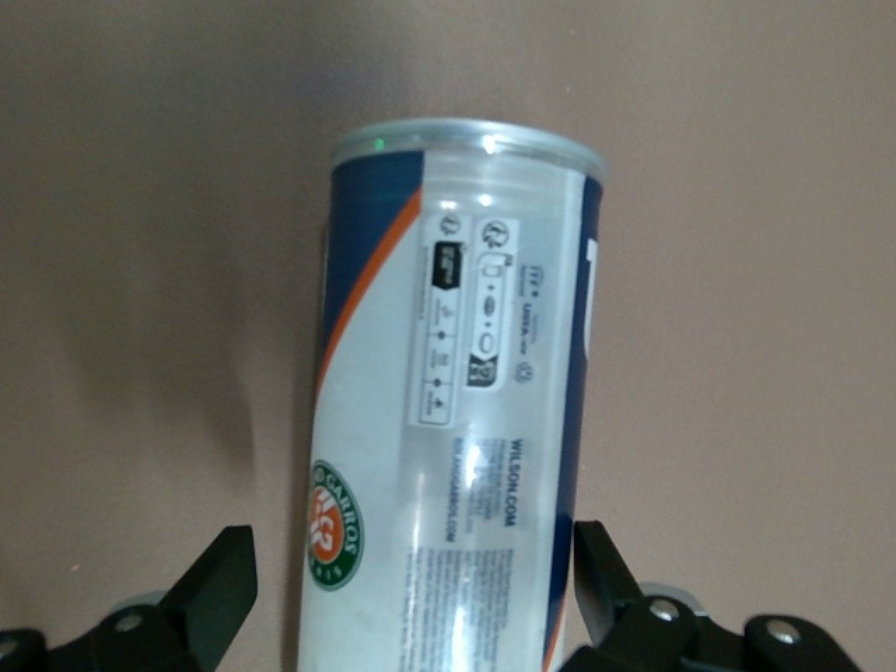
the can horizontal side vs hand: right
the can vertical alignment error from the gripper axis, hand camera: up 0.047m
